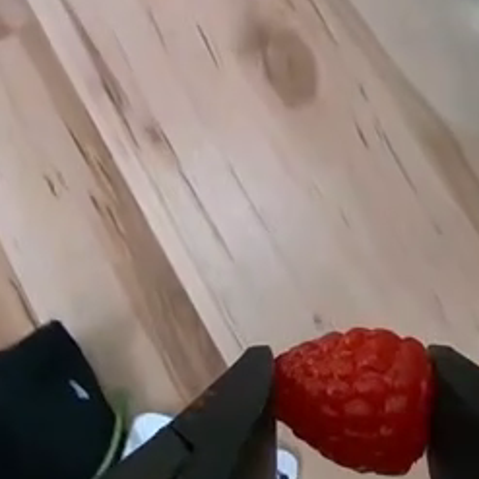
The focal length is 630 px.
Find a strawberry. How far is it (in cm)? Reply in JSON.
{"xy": [351, 379], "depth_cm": 9.7}
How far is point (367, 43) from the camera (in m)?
0.212
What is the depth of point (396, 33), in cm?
21.3
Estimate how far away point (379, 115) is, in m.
0.207
